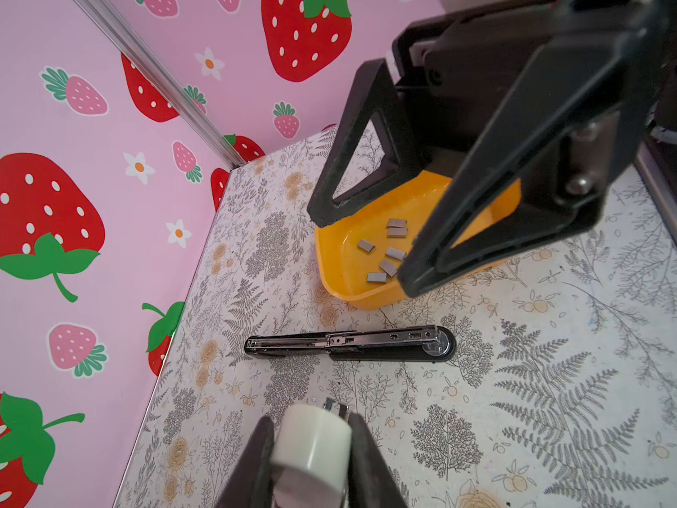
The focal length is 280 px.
[request] How far does the camera sit from the orange tray near (335,268)? Roughly is fine.
[reply] 413 mm.
[request] Where along the depth axis is point (570,79), counting from the camera? Roughly is fine.
[reply] 84 mm.
[request] Which lies at the greater depth: point (141,223) or point (430,288)?
[reply] Point (141,223).
[request] Point (508,254) and point (105,465): which is further from the camera?
[reply] Point (105,465).
[request] Estimate the distance from the camera to point (453,397). Roughly is fine.
[reply] 302 mm.
[request] dist the orange tray near (335,268) to point (570,79)? Roughly is fine.
[reply] 341 mm.
